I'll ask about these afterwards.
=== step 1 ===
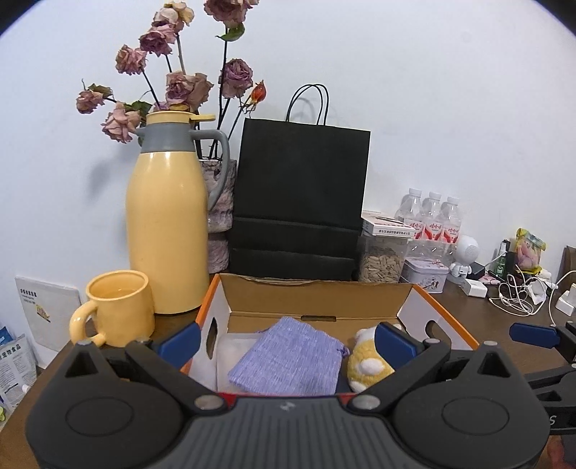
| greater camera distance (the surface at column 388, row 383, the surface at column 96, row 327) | surface at column 96, row 327 |
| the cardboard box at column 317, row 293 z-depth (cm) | 42 |
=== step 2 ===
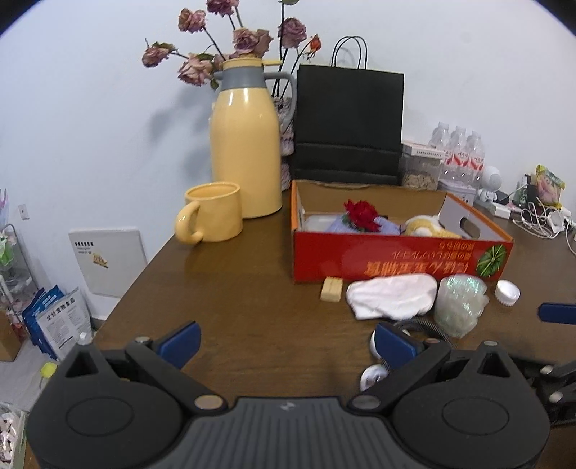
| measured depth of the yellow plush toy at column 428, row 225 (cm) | 35 |
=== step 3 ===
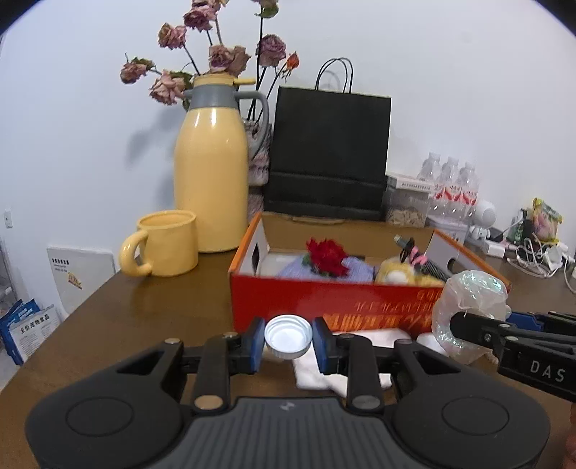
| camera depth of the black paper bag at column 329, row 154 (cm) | 55 |
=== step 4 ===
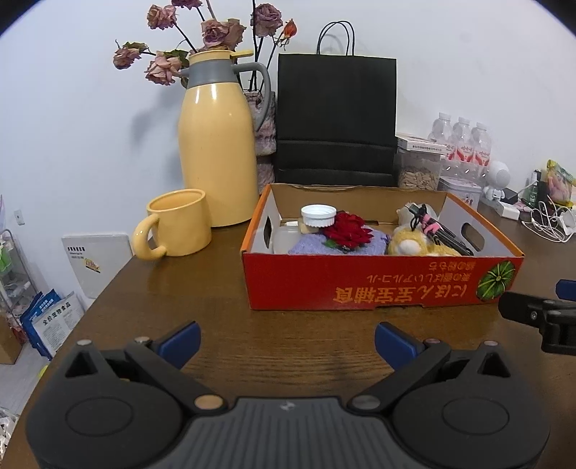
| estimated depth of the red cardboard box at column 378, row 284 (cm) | 25 |
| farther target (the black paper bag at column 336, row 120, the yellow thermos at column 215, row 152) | black paper bag |
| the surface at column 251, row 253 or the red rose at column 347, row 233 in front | surface at column 251, row 253 |
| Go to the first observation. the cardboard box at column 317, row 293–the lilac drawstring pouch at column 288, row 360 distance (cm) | 16 |
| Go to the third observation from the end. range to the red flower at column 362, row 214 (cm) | 36 |
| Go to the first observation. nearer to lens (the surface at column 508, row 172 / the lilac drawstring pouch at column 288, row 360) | lilac drawstring pouch at column 288, row 360 |
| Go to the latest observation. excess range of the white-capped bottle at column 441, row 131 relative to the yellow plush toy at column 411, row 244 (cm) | 26 |
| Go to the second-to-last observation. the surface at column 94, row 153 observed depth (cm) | 66 |
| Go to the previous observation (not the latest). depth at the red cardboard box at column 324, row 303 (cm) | 25 |
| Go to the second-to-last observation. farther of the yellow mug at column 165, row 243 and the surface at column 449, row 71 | surface at column 449, row 71 |
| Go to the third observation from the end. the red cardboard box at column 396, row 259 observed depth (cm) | 31 |
